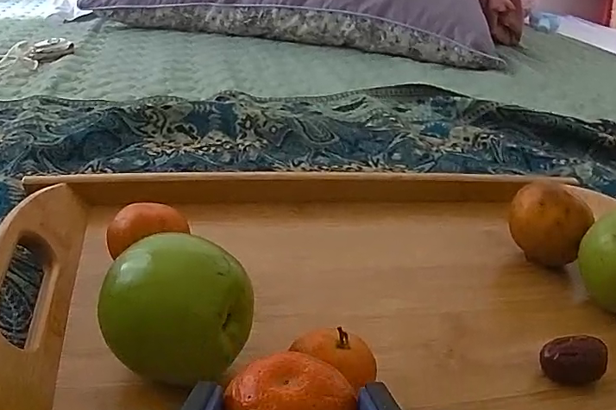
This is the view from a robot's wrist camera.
Once the picture is rotated 180 degrees, which would have the smaller top-origin y pixel value, the brownish fruit at (550,221) or the red date at (572,359)?
the red date
In the camera image, which way should you not move to go from the large green apple at (175,306) toward the red date at (572,359), right or left?
left
If the red date at (572,359) were nudged slightly leftward in the image, would it get farther sideways from the large green apple at (175,306)?
no
If the picture loses rows of pixels from its top, does the large green apple at (175,306) outlast the brownish fruit at (550,221)?
yes
If the right half of the photo were blacked out, could you still see the part of the wooden tray at (436,267)?
no
